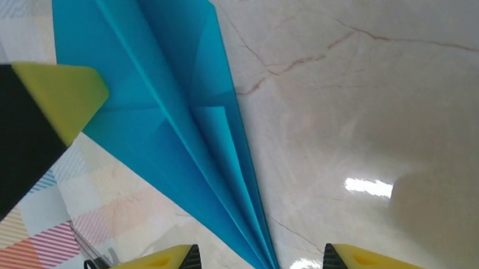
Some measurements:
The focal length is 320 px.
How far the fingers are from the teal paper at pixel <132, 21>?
11.8 cm
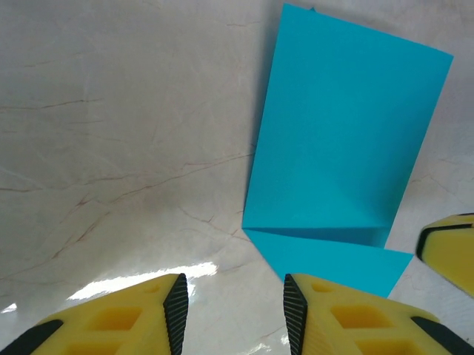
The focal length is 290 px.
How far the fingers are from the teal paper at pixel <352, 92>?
10.5 cm
